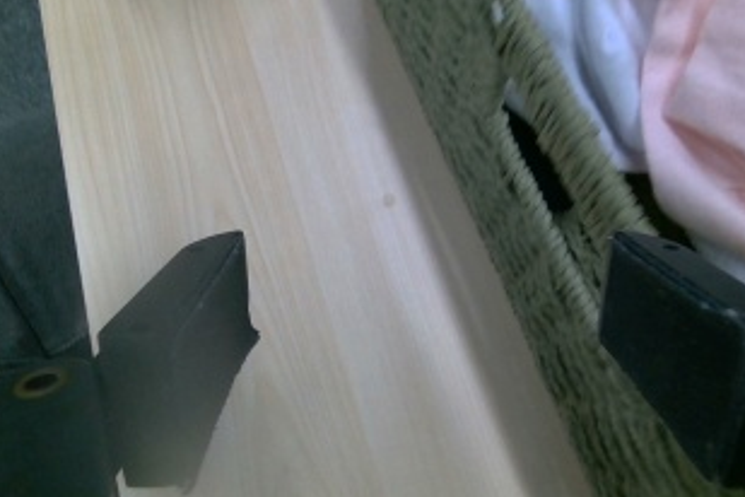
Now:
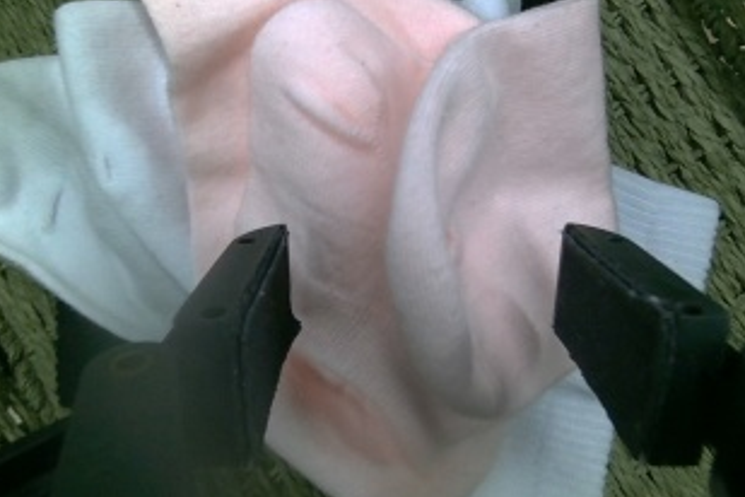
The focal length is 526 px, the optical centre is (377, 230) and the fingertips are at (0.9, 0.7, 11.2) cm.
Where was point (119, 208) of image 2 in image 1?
[606, 64]
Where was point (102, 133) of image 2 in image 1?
[608, 20]
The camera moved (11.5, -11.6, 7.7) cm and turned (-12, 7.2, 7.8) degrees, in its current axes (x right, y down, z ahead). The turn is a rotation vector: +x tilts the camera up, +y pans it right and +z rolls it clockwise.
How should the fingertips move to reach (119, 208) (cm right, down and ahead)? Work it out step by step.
Match in image 1: (606, 64)
Lens distortion: small
Corrected for the turn = (606, 64) rotated by (12, -7.2, -7.8) degrees = (516, -85)
Parallax in x = 516 − 119 = 397 px
Pixels from centre = 516 − 377 = 139 px
Depth = (focal length × move right − pixels from centre × move ahead) ÷ parallax = (526 × 11.5 − 139 × 7.7) ÷ 397 = (6049 − 1070.3) ÷ 397 = 4978.7 ÷ 397 = 12.5 cm
Right of the camera = (x − centre x) × depth ÷ focal length = (119 − 377) × 12.5 ÷ 526 = -6.1 cm
Down from the camera = (y − centre y) × depth ÷ focal length = (208 − 230) × 12.5 ÷ 526 = -0.5 cm
Offset = (right, down, depth) − fingertips = (-6.1, -0.5, 12.5) − (0.9, 0.7, 11.2) = (-7.0, -1.2, 1.3) cm
Between the fingers? no
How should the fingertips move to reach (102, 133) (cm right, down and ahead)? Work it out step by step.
Match in image 1: (608, 20)
Lens distortion: small
Corrected for the turn = (608, 20) rotated by (12, -7.2, -7.8) degrees = (515, -136)
Parallax in x = 515 − 102 = 413 px
Pixels from centre = 515 − 377 = 138 px
Depth = (focal length × move right − pixels from centre × move ahead) ÷ parallax = (526 × 11.5 − 138 × 7.7) ÷ 413 = (6049 − 1062.6) ÷ 413 = 4986.4 ÷ 413 = 12.1 cm
Right of the camera = (x − centre x) × depth ÷ focal length = (102 − 377) × 12.1 ÷ 526 = -6.3 cm
Down from the camera = (y − centre y) × depth ÷ focal length = (133 − 230) × 12.1 ÷ 526 = -2.2 cm
Offset = (right, down, depth) − fingertips = (-6.3, -2.2, 12.1) − (0.9, 0.7, 11.2) = (-7.2, -2.9, 0.9) cm
Between the fingers? no
